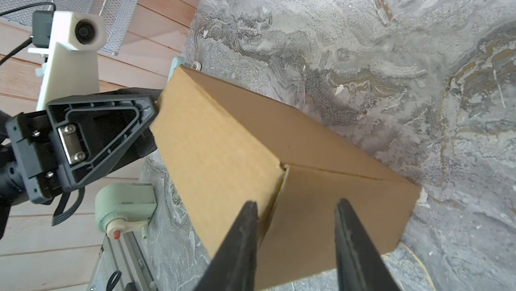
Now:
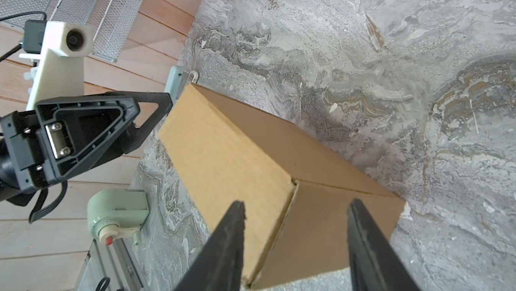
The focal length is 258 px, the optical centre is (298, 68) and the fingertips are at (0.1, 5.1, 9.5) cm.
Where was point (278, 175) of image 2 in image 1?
[265, 159]
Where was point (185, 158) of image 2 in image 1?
[171, 145]
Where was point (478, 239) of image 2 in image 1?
[508, 227]
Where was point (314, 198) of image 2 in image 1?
[308, 185]
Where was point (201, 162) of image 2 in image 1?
[186, 149]
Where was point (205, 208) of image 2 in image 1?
[189, 198]
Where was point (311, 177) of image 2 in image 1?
[306, 161]
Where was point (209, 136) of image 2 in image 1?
[195, 117]
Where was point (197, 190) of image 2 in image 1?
[182, 180]
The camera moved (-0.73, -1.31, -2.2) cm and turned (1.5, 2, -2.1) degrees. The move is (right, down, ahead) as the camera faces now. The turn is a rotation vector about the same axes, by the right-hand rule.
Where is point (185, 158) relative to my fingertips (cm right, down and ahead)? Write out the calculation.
In image 1: (171, 145)
Lens distortion: small
Corrected for the turn = (171, 145) rotated by (-1.5, -2, 2.1) degrees = (156, 149)
Shift in x = 156 - 185 = -29 px
Pixels from centre = 156 - 298 = -142 px
Depth = (focal length * move right - pixels from centre * move ahead) / shift = (258 * (-0.73) - (-142) * (-2.2)) / (-29) = (-188.34 - 312.4) / (-29) = -500.74 / (-29) = 17.3 cm
Right of the camera ~ -7.5 cm
Down from the camera ~ 5.6 cm
Offset = (right, down, depth) - fingertips = (-7.5, 5.6, 17.3) - (0.1, 5.1, 9.5) = (-7.6, 0.5, 7.8) cm
Between the fingers? no
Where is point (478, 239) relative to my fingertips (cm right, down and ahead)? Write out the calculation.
In image 1: (508, 227)
Lens distortion: small
Corrected for the turn = (508, 227) rotated by (-1.5, -2, 2.1) degrees = (491, 239)
Shift in x = 491 - 478 = 13 px
Pixels from centre = 491 - 298 = 193 px
Depth = (focal length * move right - pixels from centre * move ahead) / shift = (258 * (-0.73) - 193 * (-2.2)) / 13 = (-188.34 - (-424.6)) / 13 = 236.26 / 13 = 18.2 cm
Right of the camera ~ 12.8 cm
Down from the camera ~ 11.3 cm
Offset = (right, down, depth) - fingertips = (12.8, 11.3, 18.2) - (0.1, 5.1, 9.5) = (12.7, 6.2, 8.7) cm
Between the fingers? no
